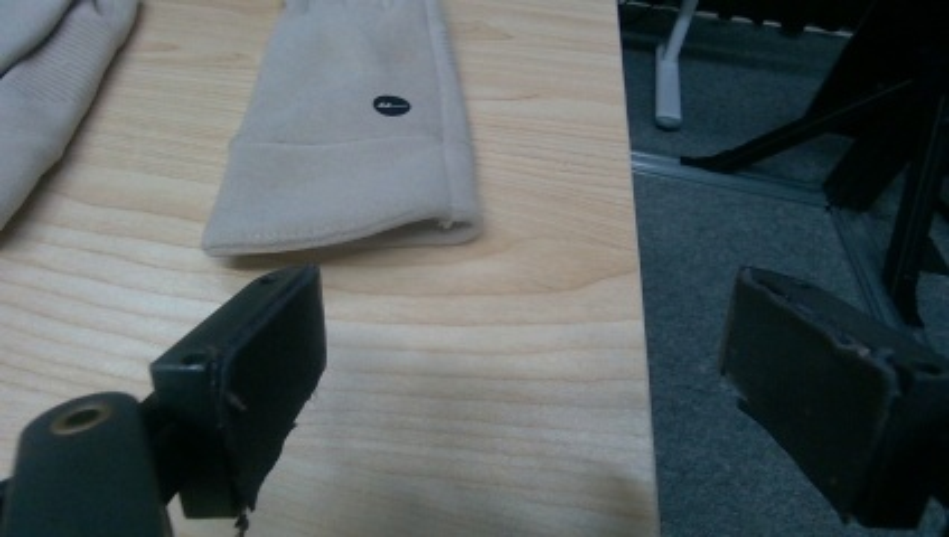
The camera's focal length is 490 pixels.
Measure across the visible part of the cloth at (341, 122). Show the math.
Actual span: about 8.7 cm
Edge pixels: (241, 128), (466, 116)
Apparent span = sqrt((466 - 241)^2 + (128 - 116)^2) = 225 px
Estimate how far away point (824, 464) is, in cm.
6.8
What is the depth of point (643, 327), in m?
0.14
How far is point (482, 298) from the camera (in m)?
0.15
